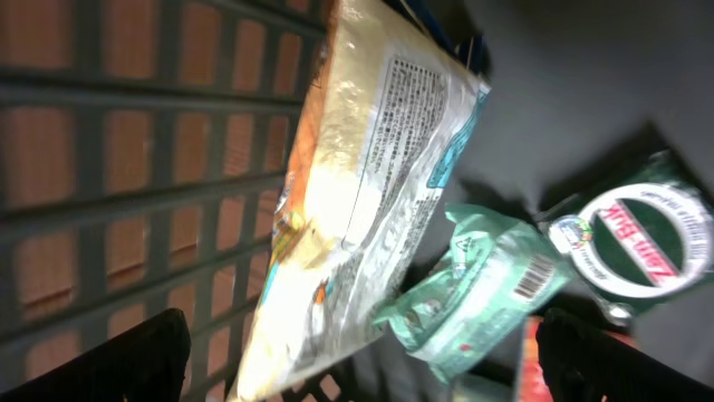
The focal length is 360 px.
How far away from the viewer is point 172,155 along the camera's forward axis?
0.129 meters

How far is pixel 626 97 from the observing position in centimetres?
18.1

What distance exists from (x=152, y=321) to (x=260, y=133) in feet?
0.316

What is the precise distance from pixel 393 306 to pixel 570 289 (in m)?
0.105

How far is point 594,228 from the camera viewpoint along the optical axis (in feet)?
0.582

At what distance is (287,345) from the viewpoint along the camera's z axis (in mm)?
179

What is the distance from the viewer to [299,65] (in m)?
0.167

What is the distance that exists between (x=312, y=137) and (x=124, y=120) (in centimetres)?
6.8

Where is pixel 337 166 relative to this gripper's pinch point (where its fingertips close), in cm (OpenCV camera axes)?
(-0.9, -4.8, 5.9)

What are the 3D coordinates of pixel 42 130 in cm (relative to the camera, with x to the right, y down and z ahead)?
(-8.4, -1.9, 9.5)

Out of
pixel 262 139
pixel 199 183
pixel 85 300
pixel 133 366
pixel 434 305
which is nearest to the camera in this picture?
pixel 133 366

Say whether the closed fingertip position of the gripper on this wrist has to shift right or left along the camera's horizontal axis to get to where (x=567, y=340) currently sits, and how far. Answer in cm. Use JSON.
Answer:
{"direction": "right", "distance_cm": 4.7}

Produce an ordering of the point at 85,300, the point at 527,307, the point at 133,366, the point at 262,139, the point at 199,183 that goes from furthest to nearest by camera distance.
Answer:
the point at 527,307, the point at 262,139, the point at 199,183, the point at 85,300, the point at 133,366

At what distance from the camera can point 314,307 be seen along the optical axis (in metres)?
0.177

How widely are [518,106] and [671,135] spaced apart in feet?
0.237

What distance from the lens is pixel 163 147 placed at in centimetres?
12.6

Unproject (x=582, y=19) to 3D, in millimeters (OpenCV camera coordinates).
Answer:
(114, -93, 183)

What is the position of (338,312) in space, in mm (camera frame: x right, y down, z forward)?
(-12, 60, 198)

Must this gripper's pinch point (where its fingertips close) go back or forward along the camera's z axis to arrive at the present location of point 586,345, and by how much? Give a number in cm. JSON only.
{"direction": "back", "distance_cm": 2.1}

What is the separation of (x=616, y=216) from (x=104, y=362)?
203 millimetres

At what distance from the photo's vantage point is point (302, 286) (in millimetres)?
168

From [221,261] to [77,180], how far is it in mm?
73

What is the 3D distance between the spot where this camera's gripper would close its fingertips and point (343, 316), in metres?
0.114

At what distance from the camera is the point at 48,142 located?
9.7 cm

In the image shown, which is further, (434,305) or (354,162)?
(434,305)

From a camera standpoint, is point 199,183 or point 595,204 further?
point 595,204

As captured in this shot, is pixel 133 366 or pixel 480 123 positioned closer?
pixel 133 366
